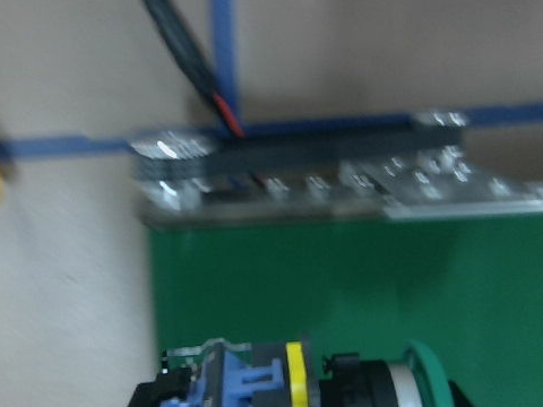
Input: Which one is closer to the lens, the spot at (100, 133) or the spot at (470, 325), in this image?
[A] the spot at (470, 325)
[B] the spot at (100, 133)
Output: [A] the spot at (470, 325)
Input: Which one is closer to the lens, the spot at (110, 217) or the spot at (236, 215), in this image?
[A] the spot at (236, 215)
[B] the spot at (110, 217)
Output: [A] the spot at (236, 215)
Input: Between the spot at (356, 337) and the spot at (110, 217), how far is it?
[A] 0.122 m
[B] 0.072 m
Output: [A] 0.122 m
